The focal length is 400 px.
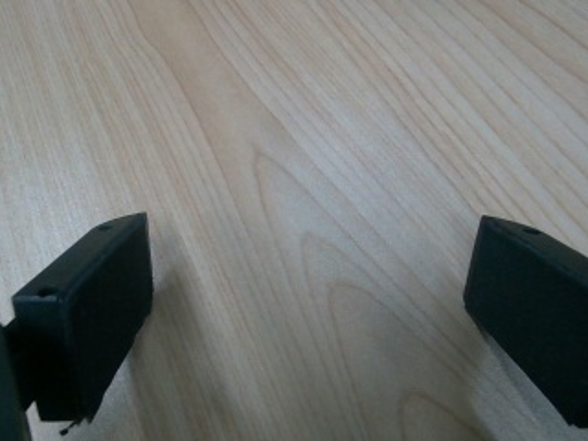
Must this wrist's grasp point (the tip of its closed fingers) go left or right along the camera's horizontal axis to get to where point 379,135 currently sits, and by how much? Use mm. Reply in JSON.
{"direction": "right", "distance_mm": 25}

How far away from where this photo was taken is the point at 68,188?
11.4 centimetres

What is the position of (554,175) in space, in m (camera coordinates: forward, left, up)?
(0.124, -0.078, 0.014)

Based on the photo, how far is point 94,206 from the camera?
0.112 meters

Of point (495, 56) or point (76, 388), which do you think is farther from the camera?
point (495, 56)

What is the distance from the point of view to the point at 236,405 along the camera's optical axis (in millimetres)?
90

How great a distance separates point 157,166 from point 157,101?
0.026m

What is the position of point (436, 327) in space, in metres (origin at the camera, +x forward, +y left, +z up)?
(0.101, -0.035, -0.027)

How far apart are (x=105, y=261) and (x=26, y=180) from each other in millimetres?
69

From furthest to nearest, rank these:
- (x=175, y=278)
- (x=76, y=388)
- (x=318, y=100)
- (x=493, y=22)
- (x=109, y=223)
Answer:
(x=493, y=22) → (x=318, y=100) → (x=175, y=278) → (x=109, y=223) → (x=76, y=388)

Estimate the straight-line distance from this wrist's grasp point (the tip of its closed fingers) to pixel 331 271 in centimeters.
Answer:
1.2

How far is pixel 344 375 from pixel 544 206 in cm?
7.6

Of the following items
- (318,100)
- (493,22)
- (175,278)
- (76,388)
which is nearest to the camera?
(76,388)

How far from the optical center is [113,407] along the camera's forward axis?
0.089 m

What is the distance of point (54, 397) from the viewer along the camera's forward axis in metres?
0.061

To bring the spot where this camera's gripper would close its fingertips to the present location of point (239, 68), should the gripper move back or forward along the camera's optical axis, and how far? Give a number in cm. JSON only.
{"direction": "forward", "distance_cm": 2.7}

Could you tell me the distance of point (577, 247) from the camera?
0.370ft

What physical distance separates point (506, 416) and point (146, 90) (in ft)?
0.454

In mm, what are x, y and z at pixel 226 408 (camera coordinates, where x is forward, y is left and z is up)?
(90, 15, -43)

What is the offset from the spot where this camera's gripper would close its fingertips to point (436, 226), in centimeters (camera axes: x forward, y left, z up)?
(0.1, -3.8, 0.5)

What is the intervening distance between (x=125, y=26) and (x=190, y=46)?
2.8 centimetres

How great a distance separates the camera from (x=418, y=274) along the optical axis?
0.351 feet

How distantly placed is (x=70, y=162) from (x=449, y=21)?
0.478 feet

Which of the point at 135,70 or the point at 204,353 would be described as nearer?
the point at 204,353

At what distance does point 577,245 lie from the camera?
113mm

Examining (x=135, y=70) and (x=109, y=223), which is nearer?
(x=109, y=223)

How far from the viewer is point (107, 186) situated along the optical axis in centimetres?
11.5
